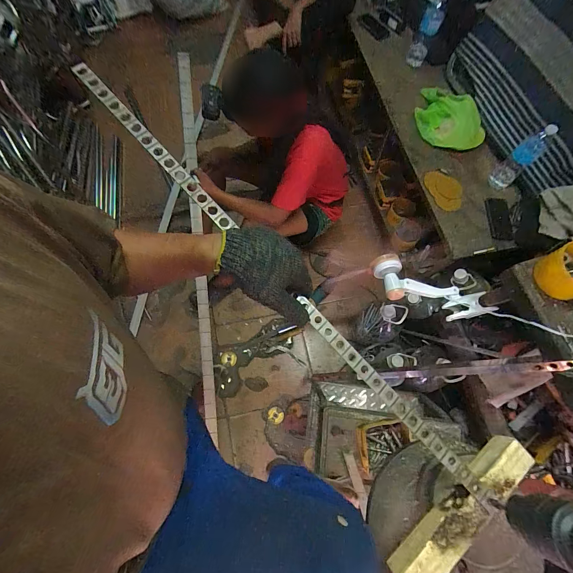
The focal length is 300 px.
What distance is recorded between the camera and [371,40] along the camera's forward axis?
1175mm

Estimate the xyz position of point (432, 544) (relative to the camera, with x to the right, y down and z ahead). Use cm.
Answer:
(17.4, 30.8, 36.2)

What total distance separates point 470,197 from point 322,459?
3.413 feet

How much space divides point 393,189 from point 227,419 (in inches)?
47.95

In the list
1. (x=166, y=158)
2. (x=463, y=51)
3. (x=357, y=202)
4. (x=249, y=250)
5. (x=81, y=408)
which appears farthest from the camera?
(x=357, y=202)

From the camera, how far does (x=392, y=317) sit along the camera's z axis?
3.515 feet

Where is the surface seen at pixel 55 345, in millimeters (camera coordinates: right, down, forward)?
(-156, 40, 205)

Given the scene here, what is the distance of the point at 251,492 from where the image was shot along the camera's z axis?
1.592ft

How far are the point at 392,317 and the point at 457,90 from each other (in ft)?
2.973

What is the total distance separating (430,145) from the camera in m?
1.175

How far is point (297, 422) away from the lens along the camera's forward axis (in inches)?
49.90

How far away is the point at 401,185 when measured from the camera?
1.298 m

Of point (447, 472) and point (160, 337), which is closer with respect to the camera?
point (447, 472)

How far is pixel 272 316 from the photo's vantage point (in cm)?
137.6

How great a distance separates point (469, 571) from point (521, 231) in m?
1.042

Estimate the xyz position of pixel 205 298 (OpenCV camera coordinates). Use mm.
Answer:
(-289, 41, 1083)

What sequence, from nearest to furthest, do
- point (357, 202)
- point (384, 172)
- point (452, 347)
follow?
point (452, 347), point (384, 172), point (357, 202)

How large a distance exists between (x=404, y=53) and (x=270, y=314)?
46.22 inches

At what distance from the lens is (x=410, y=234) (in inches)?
49.83

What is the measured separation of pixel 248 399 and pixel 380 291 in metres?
0.773

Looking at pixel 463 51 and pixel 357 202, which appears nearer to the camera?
pixel 463 51

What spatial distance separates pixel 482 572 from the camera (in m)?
0.418

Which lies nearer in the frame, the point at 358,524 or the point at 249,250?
the point at 249,250
